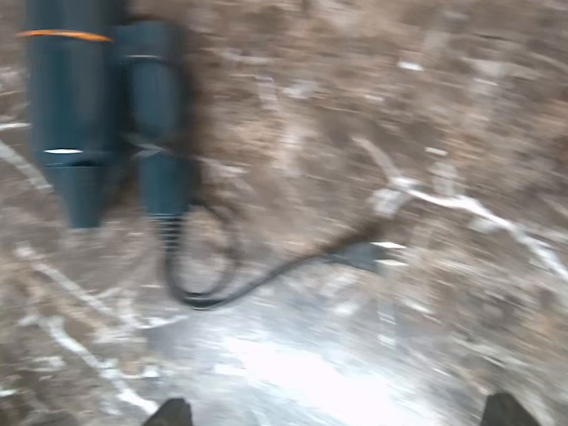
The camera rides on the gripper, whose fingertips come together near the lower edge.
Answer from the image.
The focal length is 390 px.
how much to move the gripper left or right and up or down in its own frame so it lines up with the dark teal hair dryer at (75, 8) left by 17.4 centimeters, up by 7.7 centimeters
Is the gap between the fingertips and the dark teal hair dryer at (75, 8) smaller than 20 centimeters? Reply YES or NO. NO
